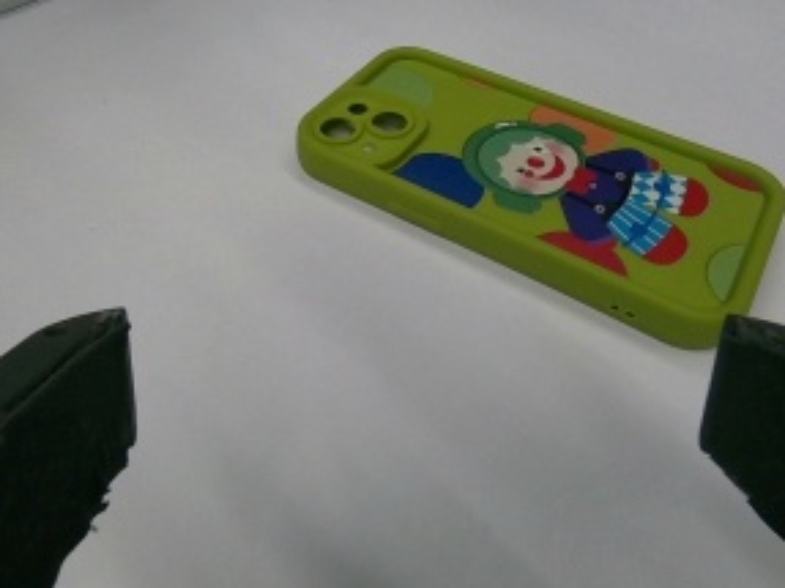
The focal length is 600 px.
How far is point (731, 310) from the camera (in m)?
0.16
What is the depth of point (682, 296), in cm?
16.3
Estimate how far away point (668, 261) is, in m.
0.17
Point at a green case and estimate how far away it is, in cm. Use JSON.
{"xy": [622, 211], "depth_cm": 18.3}
